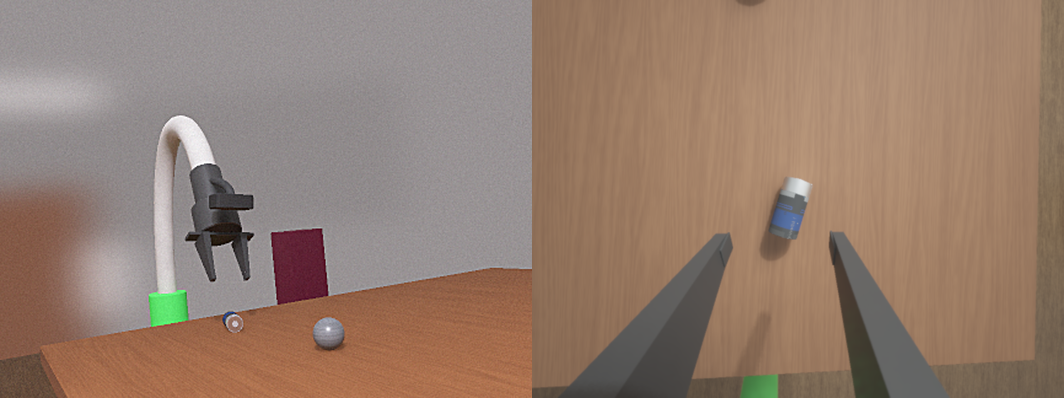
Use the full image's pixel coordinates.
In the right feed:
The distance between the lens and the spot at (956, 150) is eight inches.
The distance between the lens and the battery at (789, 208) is six inches.
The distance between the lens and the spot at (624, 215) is seven inches.
